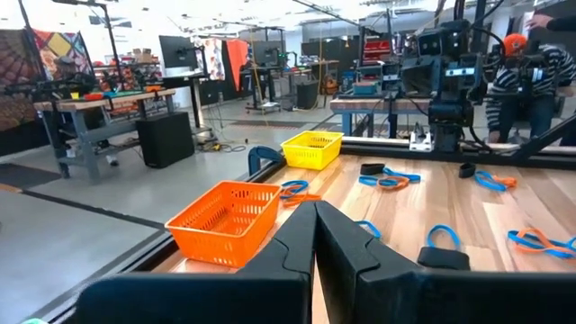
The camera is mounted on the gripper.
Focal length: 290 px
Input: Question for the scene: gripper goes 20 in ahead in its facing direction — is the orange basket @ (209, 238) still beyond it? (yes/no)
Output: No
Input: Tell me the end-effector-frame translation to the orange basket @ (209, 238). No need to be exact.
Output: It's 11 cm left, 15 cm down and 21 cm forward.
